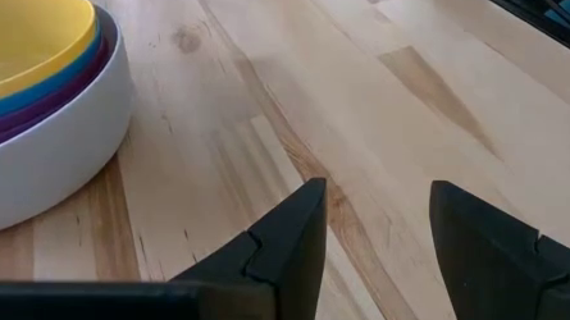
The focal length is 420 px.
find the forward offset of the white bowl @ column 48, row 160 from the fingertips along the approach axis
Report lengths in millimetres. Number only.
70
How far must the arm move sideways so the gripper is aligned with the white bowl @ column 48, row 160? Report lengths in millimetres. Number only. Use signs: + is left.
142
